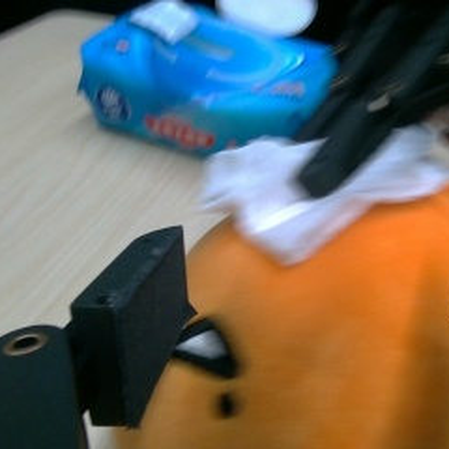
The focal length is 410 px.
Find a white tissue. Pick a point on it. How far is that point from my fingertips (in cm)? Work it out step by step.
Where the fingertips would meet: at (322, 251), depth ≈ 11.4 cm
White tissue: at (289, 221), depth ≈ 13.3 cm
Ahead = object depth - fingertip depth = 13.3 - 11.4 = 1.9 cm
Right of the fingertips ≈ -0.9 cm
Down from the fingertips ≈ -0.8 cm
Total distance = sqrt(ahead^2 + right^2 + down^2) = sqrt(1.9^2 + (-0.9)^2 + (-0.8)^2) = 2.2 cm
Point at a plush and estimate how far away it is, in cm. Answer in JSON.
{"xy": [365, 369], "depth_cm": 11.7}
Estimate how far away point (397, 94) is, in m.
0.14
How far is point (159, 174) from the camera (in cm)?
30.7
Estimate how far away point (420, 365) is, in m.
0.12
